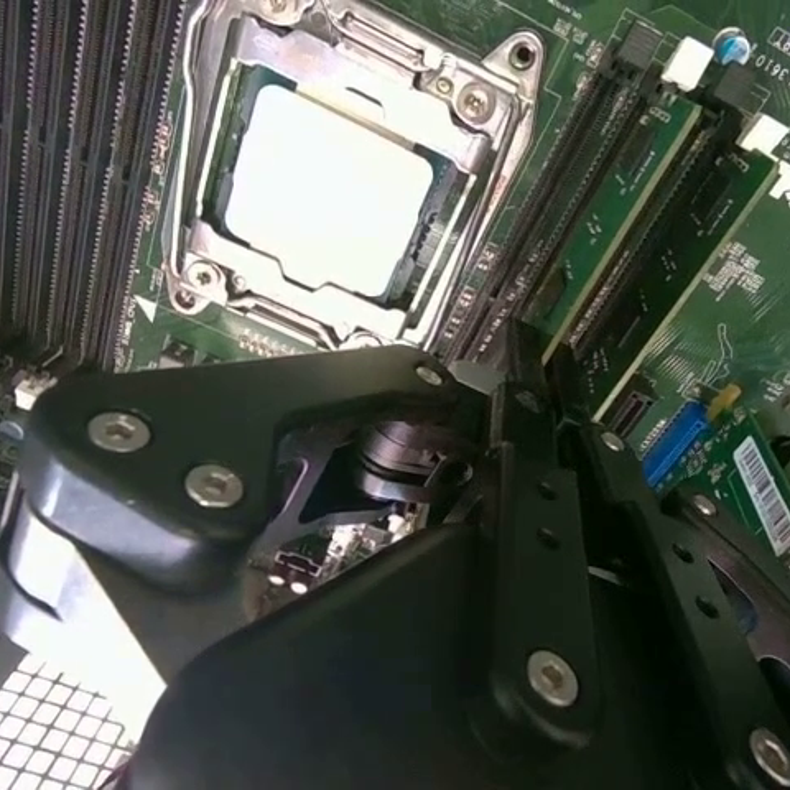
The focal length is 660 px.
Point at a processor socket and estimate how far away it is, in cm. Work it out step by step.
Position in the image: (344, 171)
Edge pixels: (179, 152), (500, 198)
Size in pixels = sqrt((500 - 179)^2 + (198 - 152)^2) = 324 px
Actual size: about 7.8 cm
Depth = focal length * actual size / size in pixels = 660 * 7.8 / 324 = 15.9 cm
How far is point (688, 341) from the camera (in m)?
0.177
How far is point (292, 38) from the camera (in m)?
0.139
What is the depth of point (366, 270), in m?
0.166
